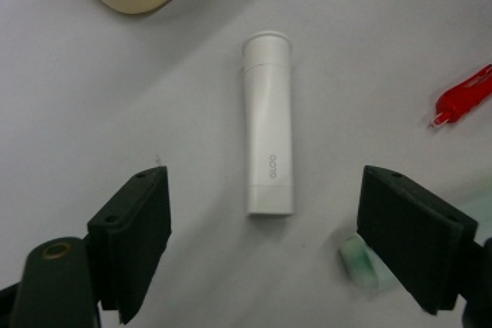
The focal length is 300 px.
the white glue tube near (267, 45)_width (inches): 0.8
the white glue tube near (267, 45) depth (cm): 14.5
